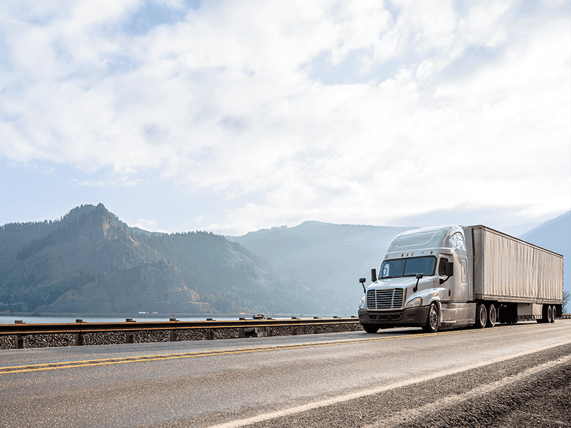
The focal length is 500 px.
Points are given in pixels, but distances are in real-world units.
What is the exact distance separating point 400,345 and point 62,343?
8.47 meters

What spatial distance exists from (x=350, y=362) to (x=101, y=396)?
4.27 metres

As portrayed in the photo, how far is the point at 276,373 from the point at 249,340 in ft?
22.5

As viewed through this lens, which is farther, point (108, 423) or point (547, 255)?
point (547, 255)

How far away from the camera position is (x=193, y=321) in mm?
16672

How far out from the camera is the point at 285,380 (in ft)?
19.8

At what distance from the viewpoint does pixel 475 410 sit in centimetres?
466

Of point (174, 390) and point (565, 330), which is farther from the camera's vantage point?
point (565, 330)

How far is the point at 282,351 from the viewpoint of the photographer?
31.3 feet

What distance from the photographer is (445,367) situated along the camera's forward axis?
7.51m

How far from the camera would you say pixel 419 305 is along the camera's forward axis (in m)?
15.8

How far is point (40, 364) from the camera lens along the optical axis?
6973mm

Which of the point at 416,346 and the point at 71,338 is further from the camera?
the point at 71,338

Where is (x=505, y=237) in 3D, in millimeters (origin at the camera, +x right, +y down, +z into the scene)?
(9899, 1064, 22266)

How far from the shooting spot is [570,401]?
521 cm

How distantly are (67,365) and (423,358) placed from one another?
5760mm

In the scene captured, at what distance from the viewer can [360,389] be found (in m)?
5.56

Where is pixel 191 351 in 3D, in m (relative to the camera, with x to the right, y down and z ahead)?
(-1.72, 2.53, 9.09)

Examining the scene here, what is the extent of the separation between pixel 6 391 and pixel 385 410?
3.78 m

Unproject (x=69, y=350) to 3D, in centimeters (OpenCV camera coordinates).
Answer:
(-409, 258, 936)

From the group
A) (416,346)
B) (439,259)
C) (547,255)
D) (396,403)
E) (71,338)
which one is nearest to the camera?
(396,403)

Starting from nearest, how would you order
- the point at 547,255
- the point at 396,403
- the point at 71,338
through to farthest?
the point at 396,403 → the point at 71,338 → the point at 547,255

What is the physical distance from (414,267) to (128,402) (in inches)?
549
